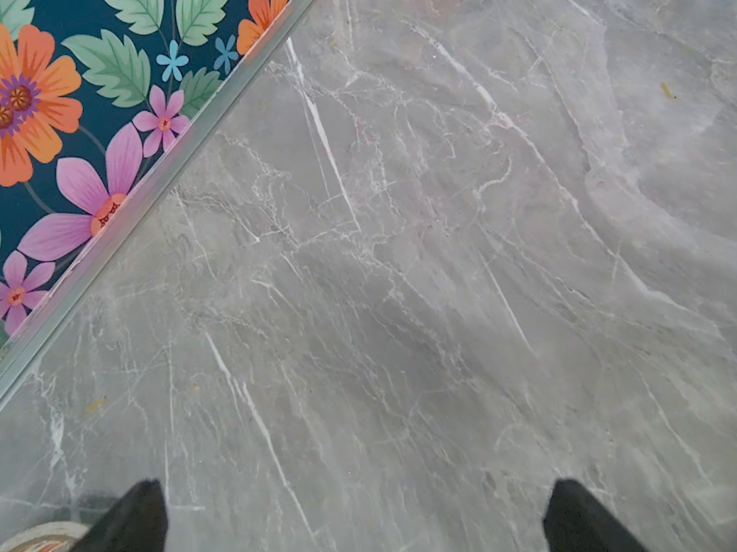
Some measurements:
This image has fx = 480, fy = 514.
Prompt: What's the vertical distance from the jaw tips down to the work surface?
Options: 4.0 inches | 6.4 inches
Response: 6.4 inches

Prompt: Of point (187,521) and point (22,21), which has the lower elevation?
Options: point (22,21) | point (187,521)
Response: point (187,521)

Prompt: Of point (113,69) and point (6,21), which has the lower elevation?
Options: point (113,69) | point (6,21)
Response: point (113,69)

